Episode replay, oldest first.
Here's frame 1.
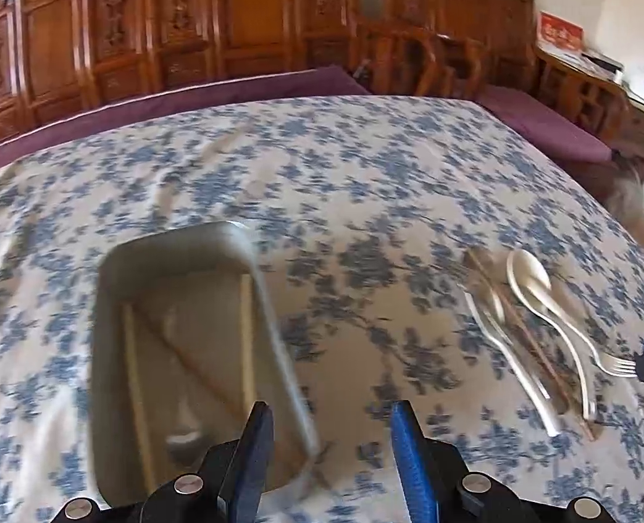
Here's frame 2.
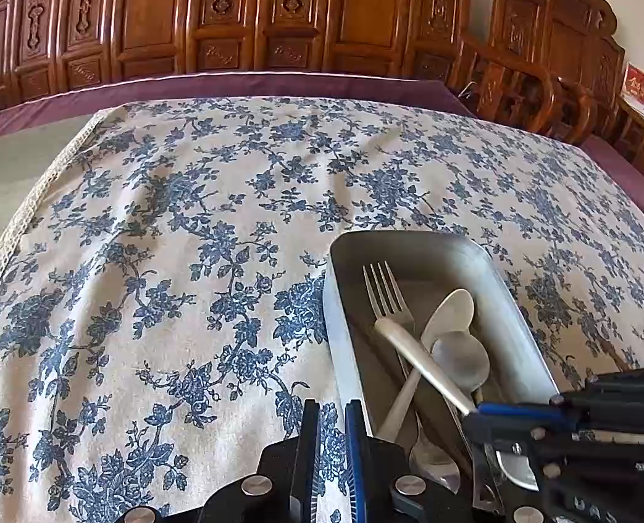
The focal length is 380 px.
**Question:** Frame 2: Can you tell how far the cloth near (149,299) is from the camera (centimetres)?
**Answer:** It's roughly 27.1cm from the lens.

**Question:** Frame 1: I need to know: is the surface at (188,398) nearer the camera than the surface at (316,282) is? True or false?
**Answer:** True.

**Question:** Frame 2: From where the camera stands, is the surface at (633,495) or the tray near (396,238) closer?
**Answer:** Closer: the surface at (633,495)

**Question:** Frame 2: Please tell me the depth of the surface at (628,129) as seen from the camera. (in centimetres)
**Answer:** Estimated at 115.2cm.

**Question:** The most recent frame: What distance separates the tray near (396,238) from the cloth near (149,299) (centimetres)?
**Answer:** I'd say 19.2cm.

